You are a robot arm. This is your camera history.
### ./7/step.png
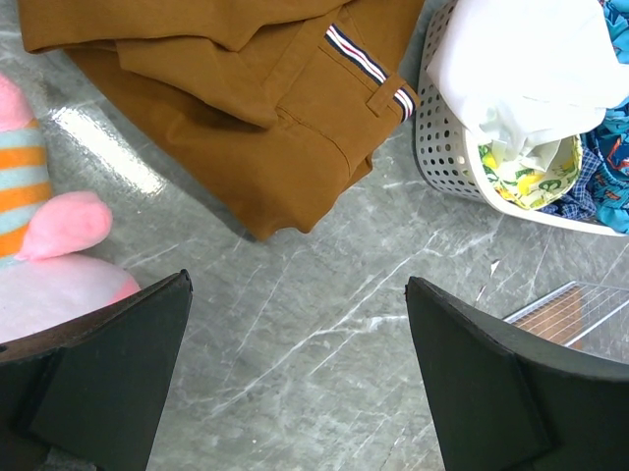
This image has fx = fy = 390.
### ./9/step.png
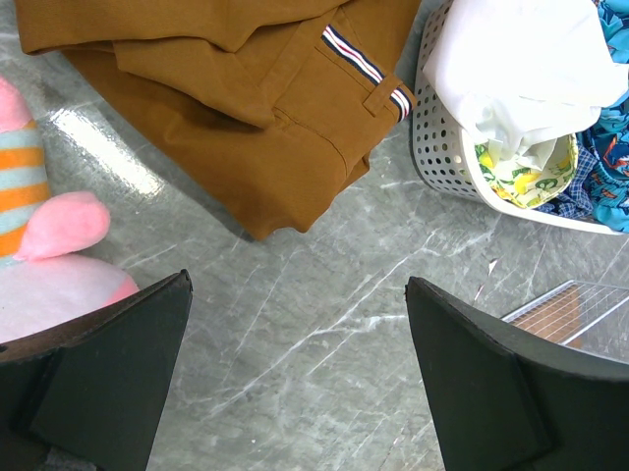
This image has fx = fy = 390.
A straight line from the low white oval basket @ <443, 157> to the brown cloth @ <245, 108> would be 19.8 cm long.
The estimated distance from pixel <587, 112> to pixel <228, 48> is 27.2 cm.
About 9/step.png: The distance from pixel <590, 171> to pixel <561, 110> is 13.3 cm.
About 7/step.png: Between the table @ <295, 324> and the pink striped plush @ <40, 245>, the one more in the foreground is the pink striped plush.
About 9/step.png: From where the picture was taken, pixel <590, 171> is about 38.5 cm away.
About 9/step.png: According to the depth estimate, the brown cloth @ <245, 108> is 20.8 cm from the camera.
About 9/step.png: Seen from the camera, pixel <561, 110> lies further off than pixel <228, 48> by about 7.5 cm.
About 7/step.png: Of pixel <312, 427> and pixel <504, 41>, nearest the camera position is pixel <504, 41>.
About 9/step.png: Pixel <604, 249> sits 61.1 cm from the camera.
